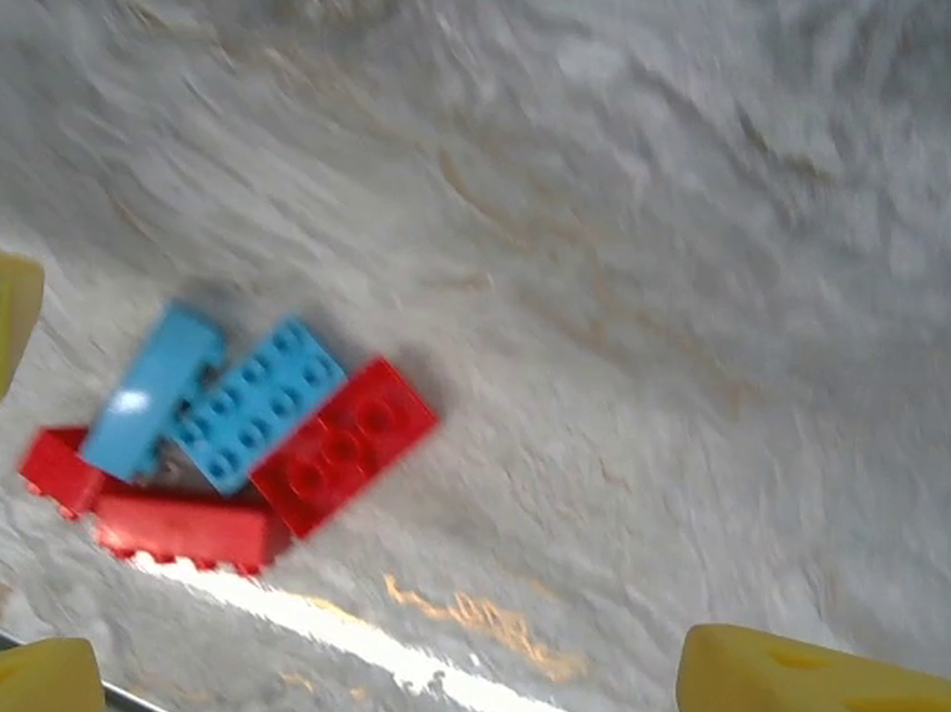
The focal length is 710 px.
L/R offset to the red studded plastic brick seen at (368, 424): Left 0.5 cm
the blue brick seen at (288, 377) lateral side: Left
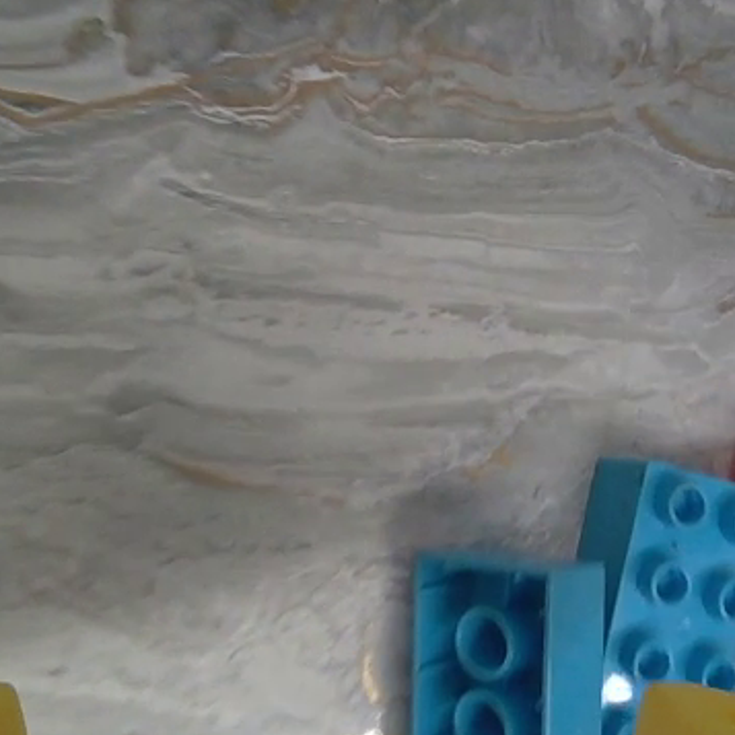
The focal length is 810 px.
L/R offset to the small light blue plastic brick seen at (509, 628): Right 3.4 cm
